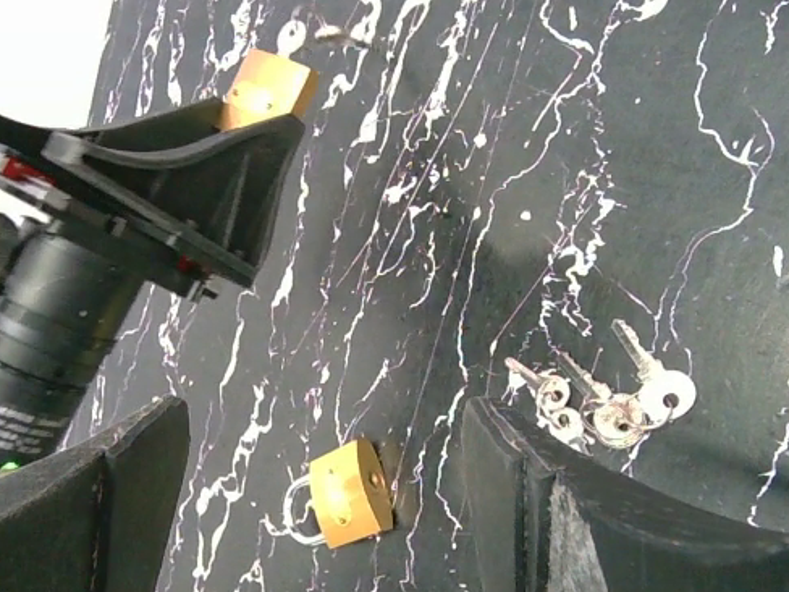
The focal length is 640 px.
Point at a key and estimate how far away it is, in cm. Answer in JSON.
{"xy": [668, 393], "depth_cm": 23.5}
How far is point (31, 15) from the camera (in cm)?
62.1
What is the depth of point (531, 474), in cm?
9.7
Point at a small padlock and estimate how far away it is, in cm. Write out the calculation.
Pixel: (351, 507)
Edge pixels: (321, 458), (349, 542)
Size in the image = √((349 - 321)² + (542 - 458)²) = 89 px
Real size ≈ 4.6 cm
Distance = focal length · real size / size in the image = 640 · 4.6 / 89 = 33.1 cm
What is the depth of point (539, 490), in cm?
9.4
